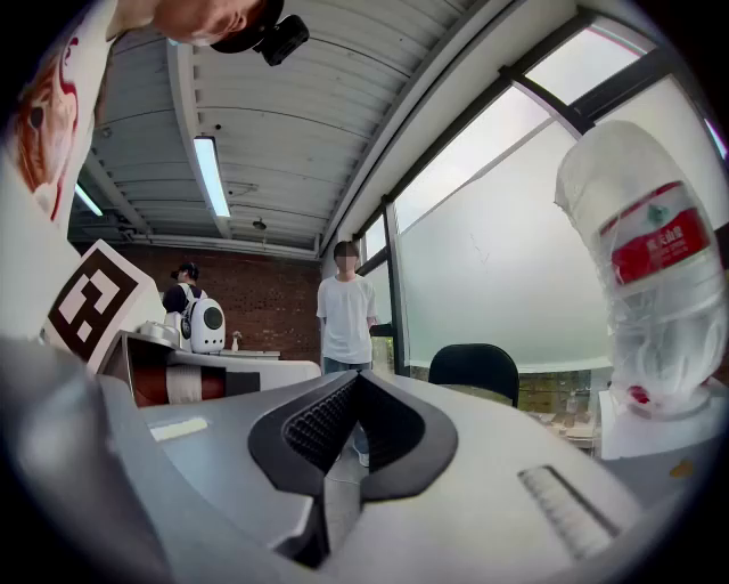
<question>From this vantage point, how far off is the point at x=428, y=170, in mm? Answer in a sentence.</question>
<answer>From where the picture was taken, the point at x=428, y=170 is about 1258 mm away.</answer>
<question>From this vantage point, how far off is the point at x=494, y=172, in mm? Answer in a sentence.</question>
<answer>From where the picture was taken, the point at x=494, y=172 is about 754 mm away.</answer>
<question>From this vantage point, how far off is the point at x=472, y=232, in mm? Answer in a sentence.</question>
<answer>From where the picture was taken, the point at x=472, y=232 is about 934 mm away.</answer>
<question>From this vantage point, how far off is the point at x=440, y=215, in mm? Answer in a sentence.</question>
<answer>From where the picture was taken, the point at x=440, y=215 is about 1165 mm away.</answer>
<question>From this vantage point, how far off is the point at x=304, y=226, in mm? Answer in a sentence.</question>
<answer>From where the picture was taken, the point at x=304, y=226 is about 2651 mm away.</answer>
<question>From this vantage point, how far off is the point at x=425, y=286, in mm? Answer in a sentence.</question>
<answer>From where the picture was taken, the point at x=425, y=286 is about 1299 mm away.</answer>
